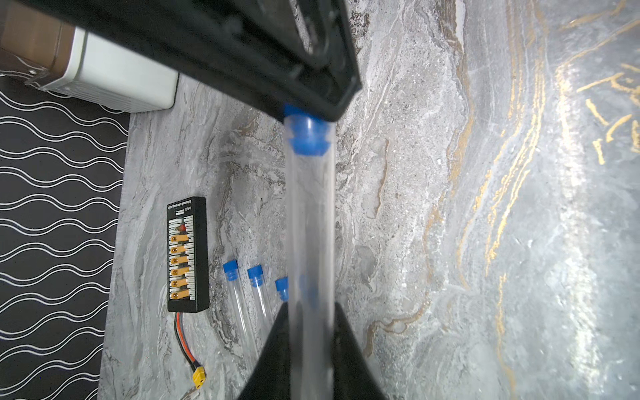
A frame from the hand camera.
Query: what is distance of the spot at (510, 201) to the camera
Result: Depth: 15.7 cm.
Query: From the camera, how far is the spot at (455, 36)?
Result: Roughly 18.3 cm.
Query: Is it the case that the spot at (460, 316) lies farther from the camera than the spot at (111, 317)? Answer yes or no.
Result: No.
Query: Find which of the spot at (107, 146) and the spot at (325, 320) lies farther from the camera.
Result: Looks like the spot at (107, 146).
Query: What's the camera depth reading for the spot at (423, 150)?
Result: I'd estimate 18.7 cm.
